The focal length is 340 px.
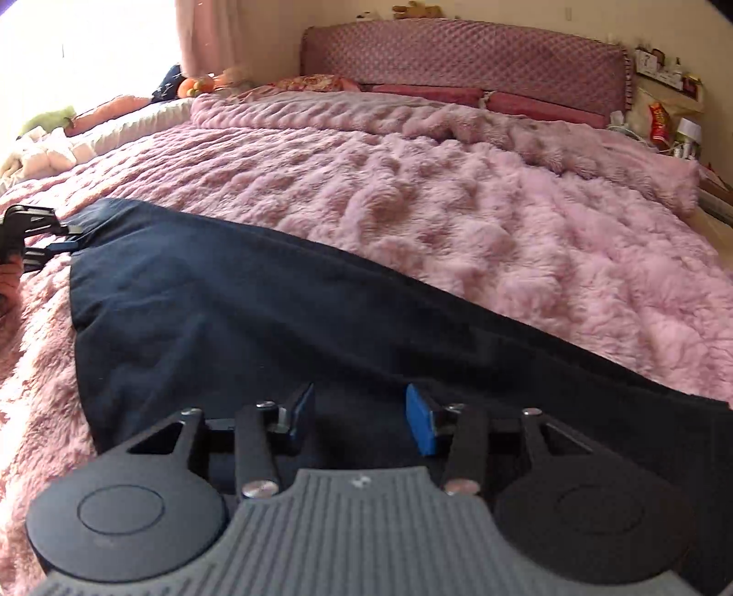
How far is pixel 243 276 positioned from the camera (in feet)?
0.891

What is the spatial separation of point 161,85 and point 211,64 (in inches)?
14.51

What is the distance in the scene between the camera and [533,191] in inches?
16.48

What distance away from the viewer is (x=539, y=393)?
16.7cm

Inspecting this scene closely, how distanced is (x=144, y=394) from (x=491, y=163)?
1.995 ft

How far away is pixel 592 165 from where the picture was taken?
53.2cm

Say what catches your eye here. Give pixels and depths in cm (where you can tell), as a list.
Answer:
- fluffy pink blanket [504,220]: 36.6 cm
- cluttered bedside stand [674,124]
- quilted pink headboard [463,55]: 148.6 cm

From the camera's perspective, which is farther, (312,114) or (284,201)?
(312,114)

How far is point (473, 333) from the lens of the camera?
20.7 cm

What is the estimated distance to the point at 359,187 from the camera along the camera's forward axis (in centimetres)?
42.8

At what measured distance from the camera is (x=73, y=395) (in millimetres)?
176

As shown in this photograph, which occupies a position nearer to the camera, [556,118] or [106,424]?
[106,424]

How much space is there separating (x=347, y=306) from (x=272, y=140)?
0.729m

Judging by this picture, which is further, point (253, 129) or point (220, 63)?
point (220, 63)

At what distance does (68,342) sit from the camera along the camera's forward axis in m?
0.227

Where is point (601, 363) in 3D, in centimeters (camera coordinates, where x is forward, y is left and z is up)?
(17.8, -15.2, -3.5)

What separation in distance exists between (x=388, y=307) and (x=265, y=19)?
2.355 meters

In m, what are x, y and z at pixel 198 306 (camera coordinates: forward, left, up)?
(0.247, 0.126, 0.002)
